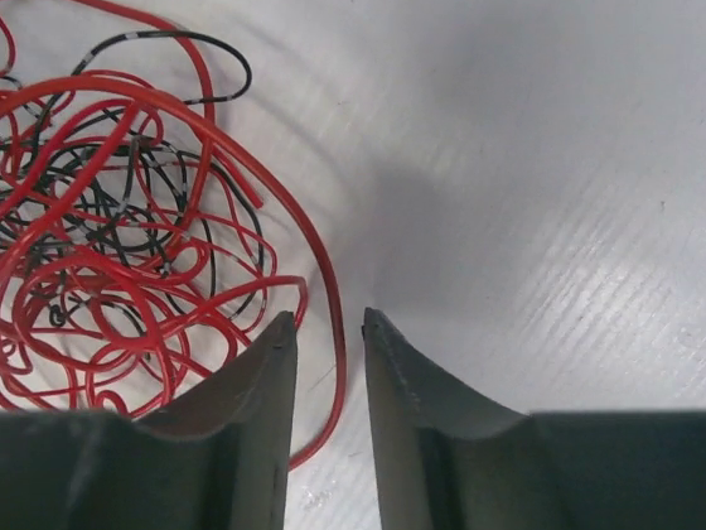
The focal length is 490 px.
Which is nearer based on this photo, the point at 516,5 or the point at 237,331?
the point at 516,5

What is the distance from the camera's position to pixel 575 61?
0.129 metres

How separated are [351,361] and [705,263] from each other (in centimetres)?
10.4

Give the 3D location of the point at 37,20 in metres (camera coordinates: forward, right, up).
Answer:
(0.166, -0.111, 0.085)

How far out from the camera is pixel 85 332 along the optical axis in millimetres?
173

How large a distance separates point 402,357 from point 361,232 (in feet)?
0.187

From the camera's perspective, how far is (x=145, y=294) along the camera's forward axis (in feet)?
0.511

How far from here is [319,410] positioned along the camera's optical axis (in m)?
0.171

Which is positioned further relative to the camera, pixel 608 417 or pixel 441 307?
pixel 441 307

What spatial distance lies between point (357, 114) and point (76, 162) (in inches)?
3.52

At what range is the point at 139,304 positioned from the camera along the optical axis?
149 mm

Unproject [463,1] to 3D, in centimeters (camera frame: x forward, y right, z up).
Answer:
(13.2, 3.0, 7.1)

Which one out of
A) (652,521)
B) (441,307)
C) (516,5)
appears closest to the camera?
(652,521)

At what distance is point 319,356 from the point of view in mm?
166

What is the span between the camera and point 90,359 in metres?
0.180

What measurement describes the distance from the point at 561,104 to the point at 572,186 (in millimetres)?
22

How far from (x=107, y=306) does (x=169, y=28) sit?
9.5 cm

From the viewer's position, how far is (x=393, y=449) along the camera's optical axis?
8.3 cm

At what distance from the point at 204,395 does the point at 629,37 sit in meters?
0.130

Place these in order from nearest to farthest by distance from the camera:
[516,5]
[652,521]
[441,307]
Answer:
1. [652,521]
2. [516,5]
3. [441,307]

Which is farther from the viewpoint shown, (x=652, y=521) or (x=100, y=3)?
(x=100, y=3)

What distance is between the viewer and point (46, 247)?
0.476 ft

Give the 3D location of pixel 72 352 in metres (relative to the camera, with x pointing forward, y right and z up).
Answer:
(0.185, -0.109, -0.034)
